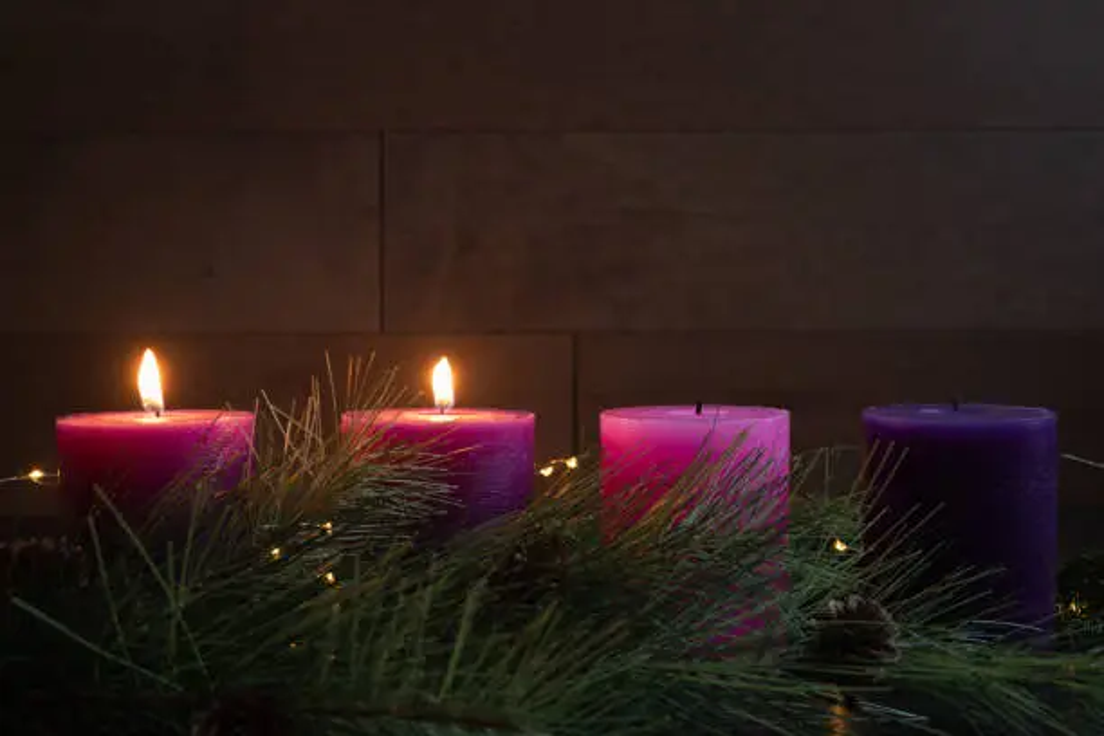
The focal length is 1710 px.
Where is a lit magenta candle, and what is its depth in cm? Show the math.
Location: (150, 448)
Opposite edges: (60, 459), (251, 435)
Size in the image = √((251 - 60)² + (459 - 435)²) = 193 px
Real size ≈ 7.5 cm
Distance = focal length × real size / size in the image = 1710 × 7.5 / 193 = 66.5 cm
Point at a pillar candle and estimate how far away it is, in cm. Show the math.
Location: (729, 460)
Opposite edges: (639, 406), (787, 585)
Size in the image = √((787 - 639)² + (585 - 406)²) = 232 px
Real size ≈ 9.2 cm
Distance = focal length × real size / size in the image = 1710 × 9.2 / 232 = 67.8 cm
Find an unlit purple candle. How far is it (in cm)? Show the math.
Location: (973, 496)
Opposite edges: (902, 406), (1052, 614)
Size in the image = √((1052 - 902)² + (614 - 406)²) = 256 px
Real size ≈ 10.4 cm
Distance = focal length × real size / size in the image = 1710 × 10.4 / 256 = 69.5 cm
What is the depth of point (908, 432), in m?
0.705
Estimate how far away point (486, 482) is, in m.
0.713
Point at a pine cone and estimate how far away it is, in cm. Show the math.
Location: (855, 634)
Opposite edges: (816, 630), (895, 635)
Size in the image = √((895 - 816)² + (635 - 630)²) = 79 px
Real size ≈ 2.8 cm
Distance = focal length × real size / size in the image = 1710 × 2.8 / 79 = 60.6 cm
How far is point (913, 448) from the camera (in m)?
0.703
